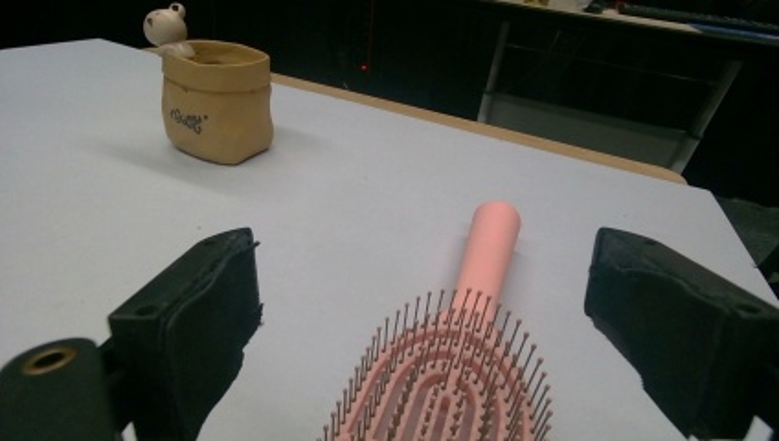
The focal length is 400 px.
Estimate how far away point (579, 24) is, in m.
0.98
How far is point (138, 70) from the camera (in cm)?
48.7
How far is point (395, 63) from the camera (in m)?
1.80
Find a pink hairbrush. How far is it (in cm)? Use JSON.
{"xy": [447, 383], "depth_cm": 16.0}
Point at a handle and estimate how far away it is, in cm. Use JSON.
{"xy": [496, 223], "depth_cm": 23.3}
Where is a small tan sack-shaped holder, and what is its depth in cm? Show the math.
Pixel: (217, 83)
Opposite edges: (162, 102), (269, 102)
Apparent size = 269 - 162 = 107 px
Actual size ≈ 7.9 cm
Distance = focal length * actual size / apparent size = 400 * 7.9 / 107 = 29.5 cm
